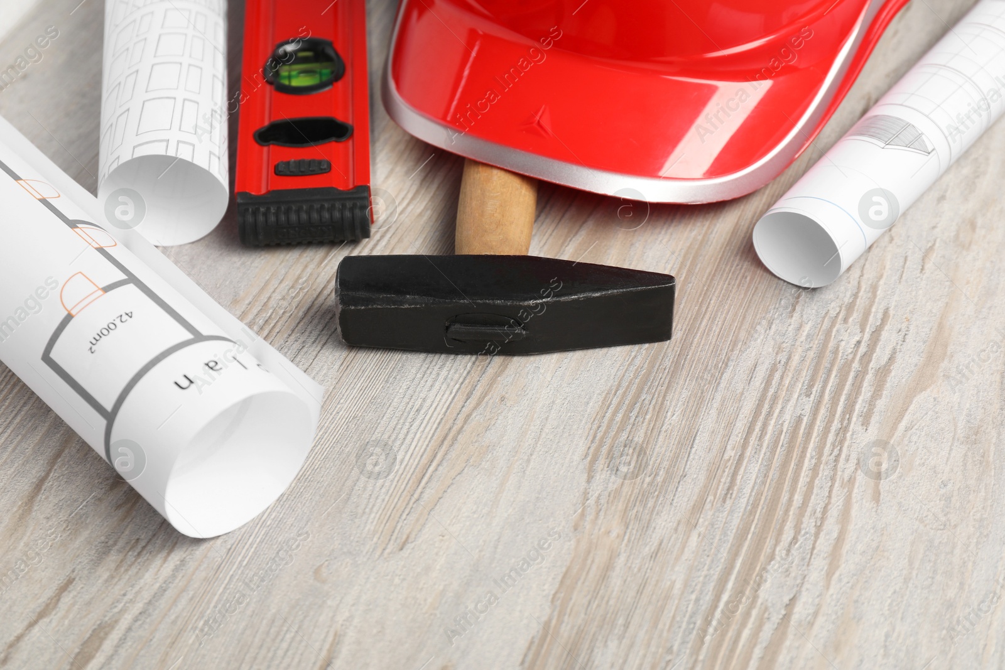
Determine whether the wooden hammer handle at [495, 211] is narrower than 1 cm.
nope
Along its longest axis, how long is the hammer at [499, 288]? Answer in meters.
Around 0.113 m, longest side.
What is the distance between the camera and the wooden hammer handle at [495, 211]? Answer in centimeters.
Somewhere near 46.2 cm.
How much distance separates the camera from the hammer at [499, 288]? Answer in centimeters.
That's 42.8 cm.
